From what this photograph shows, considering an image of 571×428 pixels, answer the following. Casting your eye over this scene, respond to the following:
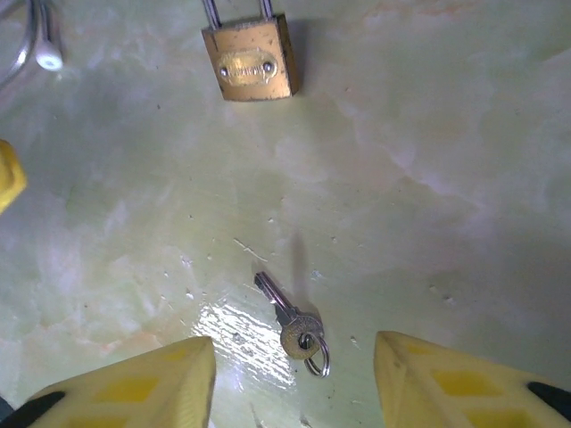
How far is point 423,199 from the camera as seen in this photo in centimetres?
10.9

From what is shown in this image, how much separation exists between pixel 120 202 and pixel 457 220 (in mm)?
140

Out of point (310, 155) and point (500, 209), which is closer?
point (500, 209)

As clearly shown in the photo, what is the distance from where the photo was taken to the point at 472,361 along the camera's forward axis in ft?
0.24

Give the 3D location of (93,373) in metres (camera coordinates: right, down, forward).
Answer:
(-0.040, 0.033, 0.071)

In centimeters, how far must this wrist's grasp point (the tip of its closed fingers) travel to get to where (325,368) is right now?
2.9

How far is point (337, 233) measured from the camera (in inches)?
4.66

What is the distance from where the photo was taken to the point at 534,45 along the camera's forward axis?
0.331 feet

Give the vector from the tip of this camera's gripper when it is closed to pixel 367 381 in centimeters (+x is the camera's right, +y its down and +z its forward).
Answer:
(2.3, 1.7, 1.7)

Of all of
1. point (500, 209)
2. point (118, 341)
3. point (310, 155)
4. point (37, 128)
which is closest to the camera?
point (500, 209)

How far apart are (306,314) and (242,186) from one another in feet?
0.17

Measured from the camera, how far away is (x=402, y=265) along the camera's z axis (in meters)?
0.11

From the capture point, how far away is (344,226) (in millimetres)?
118

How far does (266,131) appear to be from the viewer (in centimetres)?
13.3

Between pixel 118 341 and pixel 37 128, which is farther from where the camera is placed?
pixel 37 128

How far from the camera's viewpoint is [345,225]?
0.12 metres

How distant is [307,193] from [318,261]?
0.02 m

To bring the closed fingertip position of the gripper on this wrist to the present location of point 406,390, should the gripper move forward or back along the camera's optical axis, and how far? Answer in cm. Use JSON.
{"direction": "back", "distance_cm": 2.3}

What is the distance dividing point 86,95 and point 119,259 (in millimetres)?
89

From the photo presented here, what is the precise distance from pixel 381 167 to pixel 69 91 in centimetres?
17.0

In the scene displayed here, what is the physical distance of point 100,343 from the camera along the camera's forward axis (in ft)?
0.51

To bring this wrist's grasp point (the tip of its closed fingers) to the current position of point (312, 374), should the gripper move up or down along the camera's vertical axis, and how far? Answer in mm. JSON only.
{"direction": "down", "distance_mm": 18}

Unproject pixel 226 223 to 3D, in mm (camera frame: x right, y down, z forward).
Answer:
(-24, 3, 136)

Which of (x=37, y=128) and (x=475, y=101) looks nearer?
(x=475, y=101)

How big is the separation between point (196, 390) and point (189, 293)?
0.07 meters

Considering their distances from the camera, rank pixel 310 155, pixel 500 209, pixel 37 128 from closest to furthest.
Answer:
pixel 500 209, pixel 310 155, pixel 37 128

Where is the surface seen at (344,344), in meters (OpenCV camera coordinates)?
(0.019, 0.043, 0.114)
